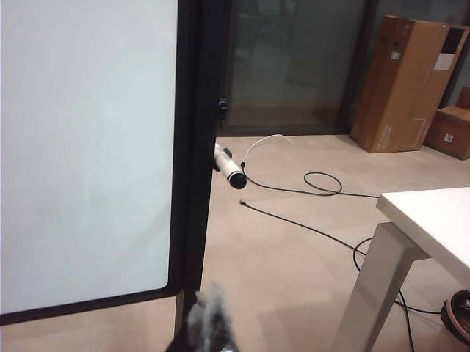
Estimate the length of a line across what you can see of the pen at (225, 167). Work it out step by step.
True size ≈ 1.6 cm
Edges: (219, 172), (234, 162)
Apparent size = √((234 − 219)² + (172 − 162)²) = 18 px
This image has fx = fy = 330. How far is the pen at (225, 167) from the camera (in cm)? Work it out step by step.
Distance from the camera = focal length × true size / apparent size = 330 × 1.6 / 18 = 29.3 cm
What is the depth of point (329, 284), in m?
1.331
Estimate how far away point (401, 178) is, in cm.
231.1
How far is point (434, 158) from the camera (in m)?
2.757
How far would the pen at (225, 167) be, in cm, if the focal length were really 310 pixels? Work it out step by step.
Distance from the camera = focal length × true size / apparent size = 310 × 1.6 / 18 = 27.6 cm
